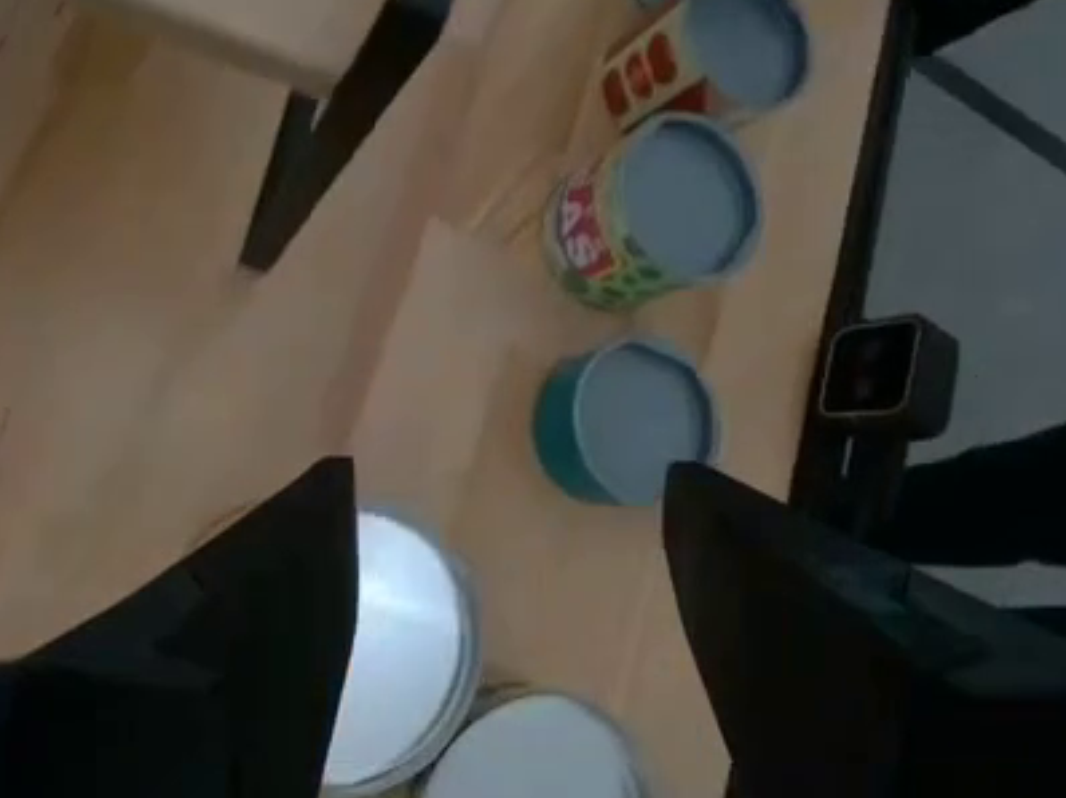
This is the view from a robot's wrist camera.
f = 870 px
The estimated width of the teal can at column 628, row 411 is 7.3 centimetres.
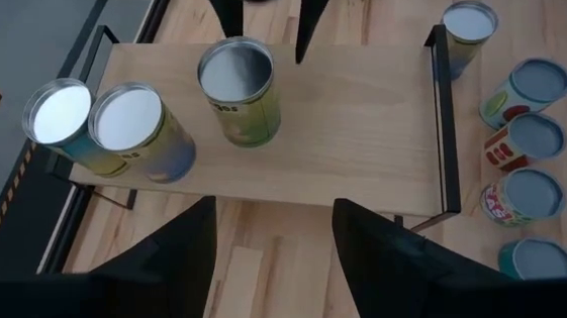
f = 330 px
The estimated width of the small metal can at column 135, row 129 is 6.0 centimetres.
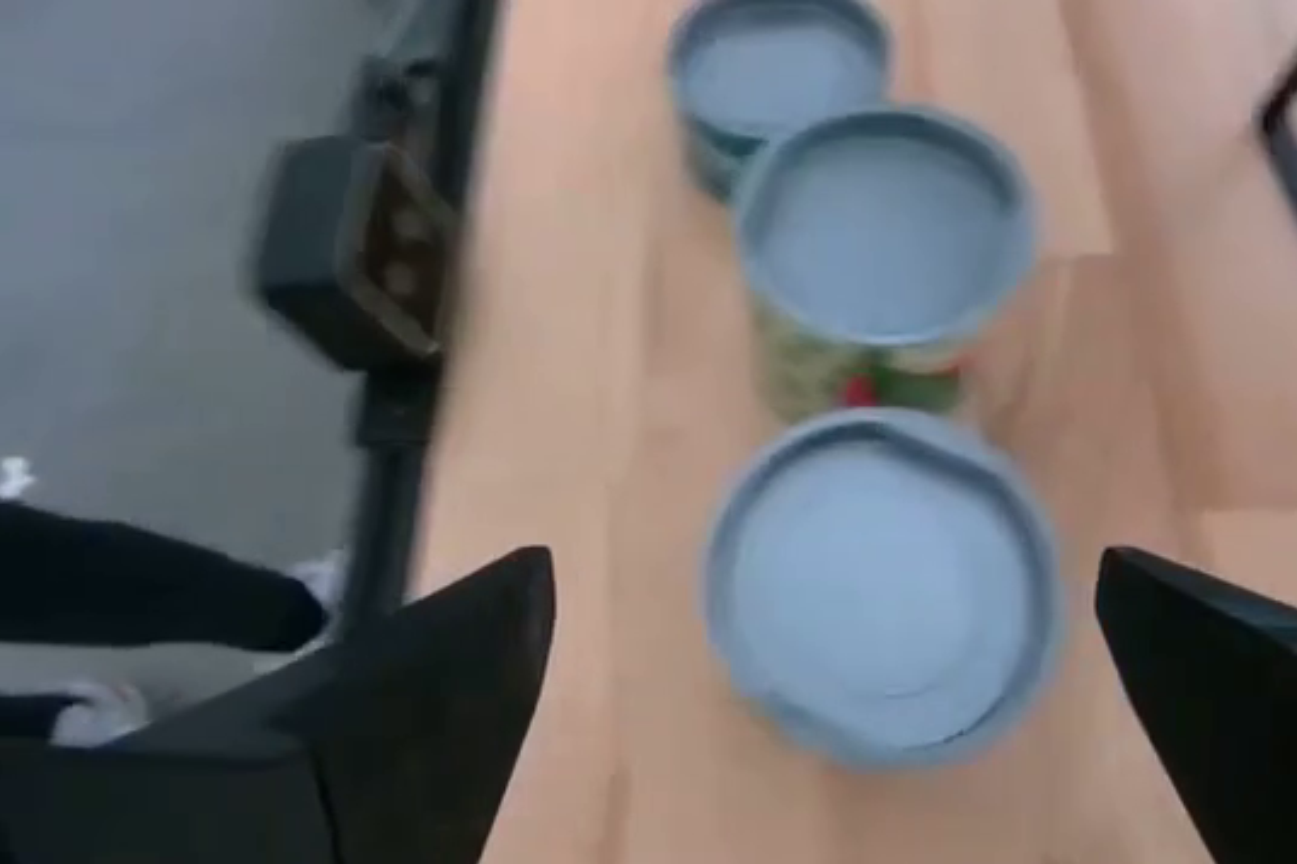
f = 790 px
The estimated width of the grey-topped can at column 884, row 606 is 6.2 centimetres.
